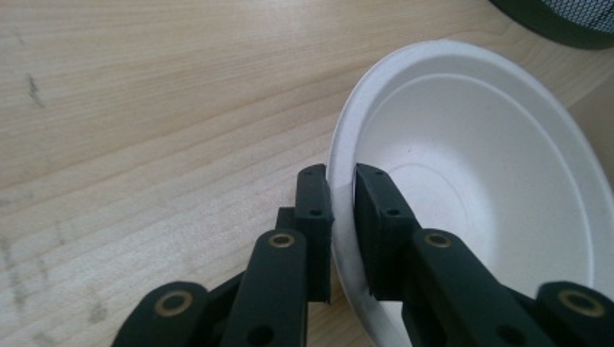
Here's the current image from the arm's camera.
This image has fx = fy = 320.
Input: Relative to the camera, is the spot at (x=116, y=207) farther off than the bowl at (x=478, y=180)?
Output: No.
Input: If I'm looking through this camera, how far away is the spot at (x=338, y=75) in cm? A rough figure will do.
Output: About 18 cm.
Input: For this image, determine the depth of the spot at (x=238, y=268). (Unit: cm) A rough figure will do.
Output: About 13 cm.
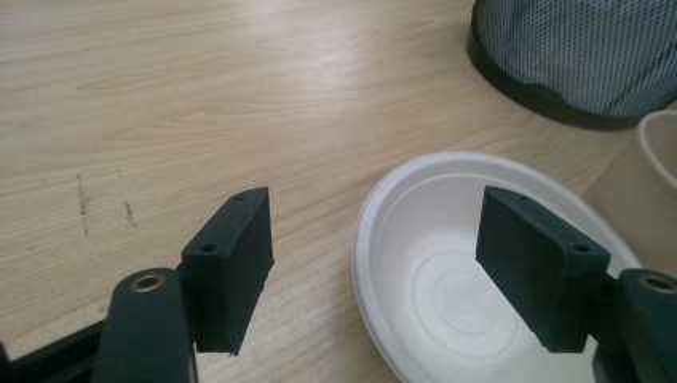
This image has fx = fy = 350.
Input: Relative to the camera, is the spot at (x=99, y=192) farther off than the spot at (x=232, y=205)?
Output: Yes.
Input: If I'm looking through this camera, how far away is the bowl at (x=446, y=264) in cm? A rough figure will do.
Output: About 19 cm.
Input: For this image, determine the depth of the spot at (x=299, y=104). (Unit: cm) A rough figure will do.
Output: About 26 cm.
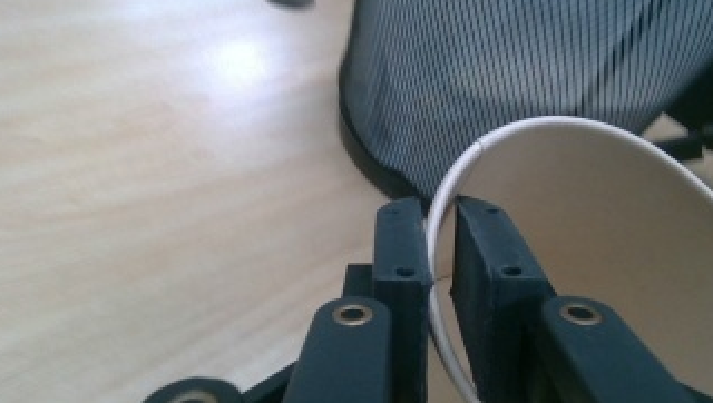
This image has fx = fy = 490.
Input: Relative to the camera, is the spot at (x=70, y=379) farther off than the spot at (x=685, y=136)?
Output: No.
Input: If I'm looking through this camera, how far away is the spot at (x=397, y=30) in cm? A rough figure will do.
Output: About 25 cm.
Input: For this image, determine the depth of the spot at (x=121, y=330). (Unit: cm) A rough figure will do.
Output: About 22 cm.
